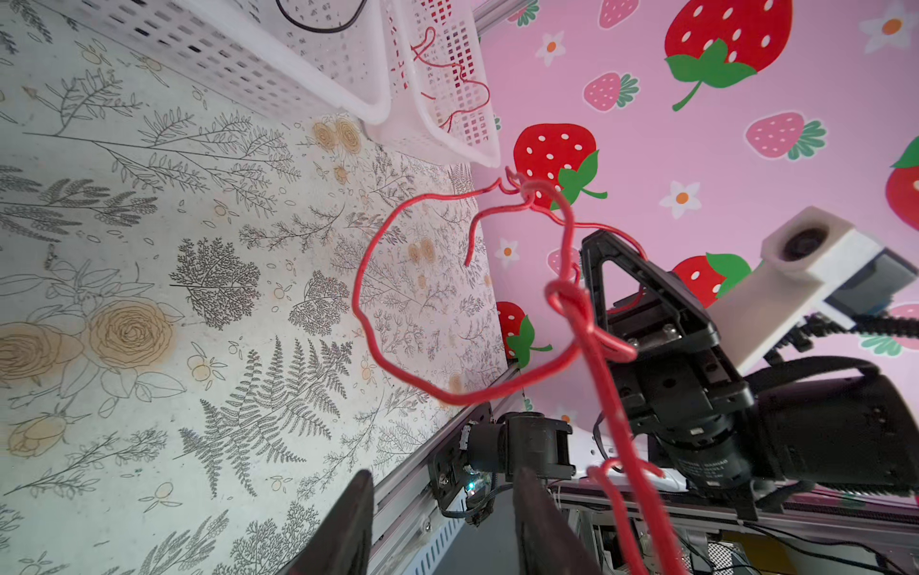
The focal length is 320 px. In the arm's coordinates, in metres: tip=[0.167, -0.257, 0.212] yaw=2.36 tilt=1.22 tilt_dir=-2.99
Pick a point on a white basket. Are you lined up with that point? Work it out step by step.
White basket: at (409, 130)
Going straight down, the gripper lands at: (153, 468)
Offset right in the image ~ 0.122 m
Offset up in the image ~ 0.323 m
Image right, in the arm's axes = (cos(yaw), sin(yaw)) = (cos(2.36), sin(2.36)) = (-0.710, 0.704)
Image up, in the arm's axes = (-sin(yaw), cos(yaw)) = (-0.704, -0.710)
Move = offset right * image right + offset up * image up = 0.122 * (-0.710, 0.704) + 0.323 * (-0.704, -0.710) = (-0.314, -0.143) m
New position = tip + move = (0.167, -0.257) + (-0.314, -0.143) = (-0.147, -0.400) m
Distance to move = sqrt((-0.314)**2 + (-0.143)**2) = 0.345 m
Lined up (within 0.02 m)? 0.345 >= 0.02, so no
